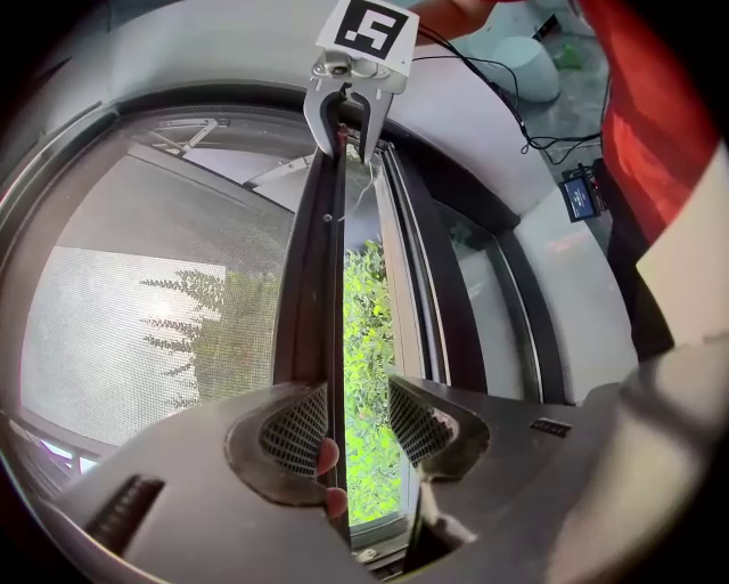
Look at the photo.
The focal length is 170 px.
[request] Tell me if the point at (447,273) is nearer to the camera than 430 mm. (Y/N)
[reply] Y
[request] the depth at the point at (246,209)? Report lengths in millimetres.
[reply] 429 mm
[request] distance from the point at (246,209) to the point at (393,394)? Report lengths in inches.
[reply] 22.9 in
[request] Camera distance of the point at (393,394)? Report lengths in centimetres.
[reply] 9.4 cm
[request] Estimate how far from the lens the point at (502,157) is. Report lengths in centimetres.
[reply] 36.6 cm
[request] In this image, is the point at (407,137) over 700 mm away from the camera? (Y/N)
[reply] N
